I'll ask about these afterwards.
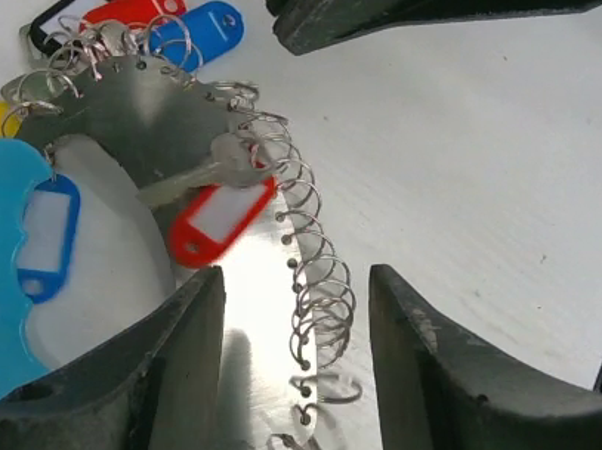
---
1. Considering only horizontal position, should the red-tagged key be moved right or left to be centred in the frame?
right
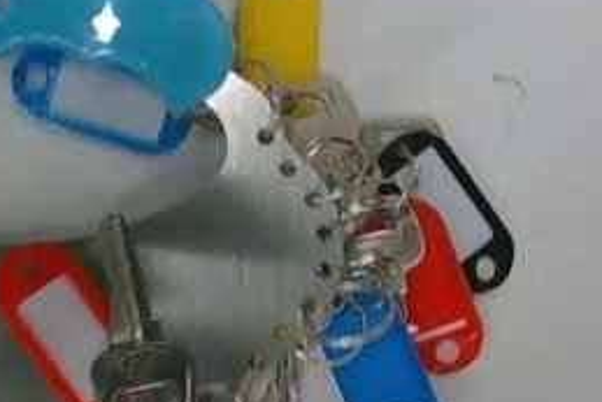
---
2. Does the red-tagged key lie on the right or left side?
left
